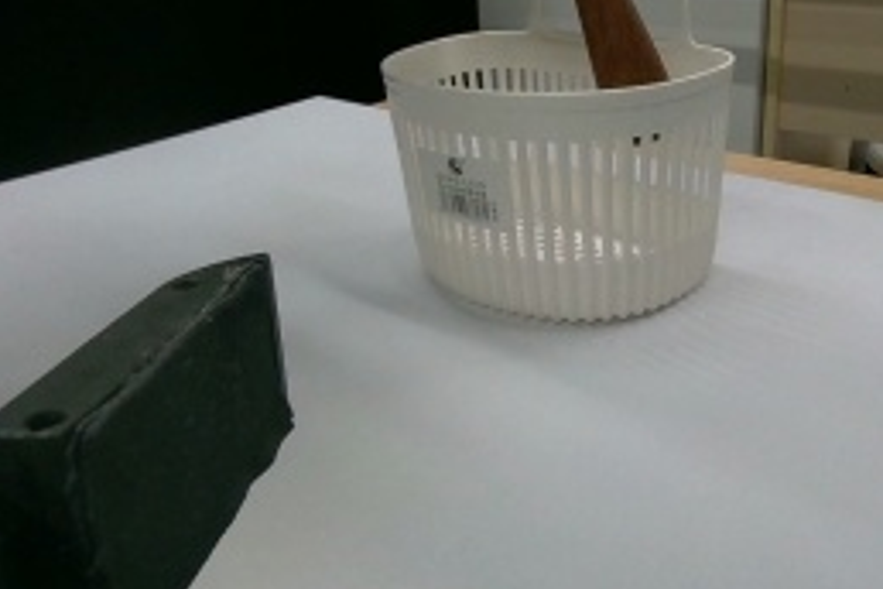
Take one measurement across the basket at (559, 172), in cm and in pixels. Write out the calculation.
Actual size ≈ 16.0 cm
Opposite edges: (415, 235), (730, 57)
Apparent size = √((730 − 415)² + (235 − 57)²) = 362 px
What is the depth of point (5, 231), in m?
0.445
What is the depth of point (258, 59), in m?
1.339
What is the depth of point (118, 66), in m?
1.120
